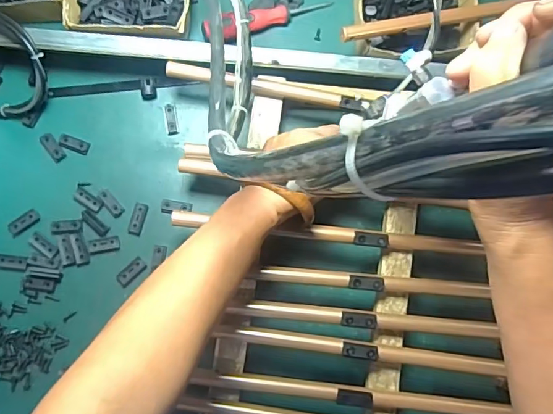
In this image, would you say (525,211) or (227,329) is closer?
(525,211)

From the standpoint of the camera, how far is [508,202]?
0.261m

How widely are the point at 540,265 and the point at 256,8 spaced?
0.442 metres

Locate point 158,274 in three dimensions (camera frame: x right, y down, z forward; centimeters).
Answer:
(-9.5, 5.4, 37.5)

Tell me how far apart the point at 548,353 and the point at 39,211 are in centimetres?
52.0

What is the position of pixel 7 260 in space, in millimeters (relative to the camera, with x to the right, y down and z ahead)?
(-317, 63, 546)

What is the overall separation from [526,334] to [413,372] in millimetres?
309

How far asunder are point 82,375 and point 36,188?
0.322m

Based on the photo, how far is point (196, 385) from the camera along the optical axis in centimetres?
50.0

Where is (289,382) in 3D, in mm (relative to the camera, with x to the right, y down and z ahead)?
(13, 186, 511)

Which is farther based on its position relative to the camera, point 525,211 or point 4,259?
point 4,259

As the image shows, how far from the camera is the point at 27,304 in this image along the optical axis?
54.4 centimetres

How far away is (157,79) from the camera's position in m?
0.564

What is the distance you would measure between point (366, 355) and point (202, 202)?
248mm

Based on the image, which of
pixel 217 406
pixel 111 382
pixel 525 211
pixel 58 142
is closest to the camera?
pixel 525 211

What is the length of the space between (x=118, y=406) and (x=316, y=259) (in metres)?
0.311

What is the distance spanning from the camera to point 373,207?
574 millimetres

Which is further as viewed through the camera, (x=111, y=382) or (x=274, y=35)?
(x=274, y=35)

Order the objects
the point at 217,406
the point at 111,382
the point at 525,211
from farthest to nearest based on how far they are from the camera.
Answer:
the point at 217,406, the point at 111,382, the point at 525,211

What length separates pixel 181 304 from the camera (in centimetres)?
35.5

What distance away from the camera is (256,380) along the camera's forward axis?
0.508 metres

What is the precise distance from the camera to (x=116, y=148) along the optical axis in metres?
0.561

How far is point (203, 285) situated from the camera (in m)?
0.371
